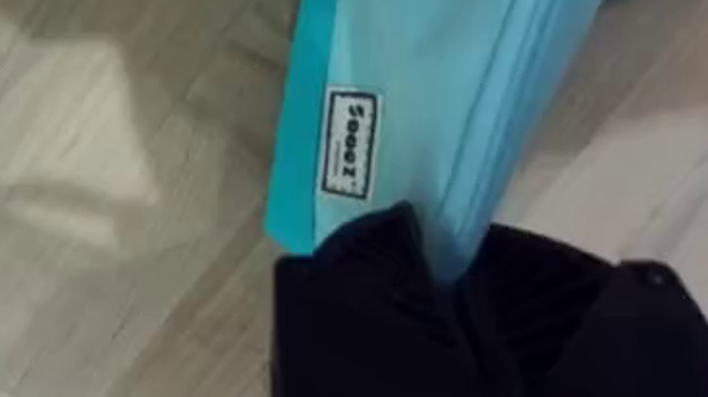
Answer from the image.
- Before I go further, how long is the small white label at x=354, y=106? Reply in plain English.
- That's around 3.0 cm.
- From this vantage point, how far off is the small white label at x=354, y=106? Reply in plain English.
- The camera is 19.9 cm from the small white label at x=354, y=106.
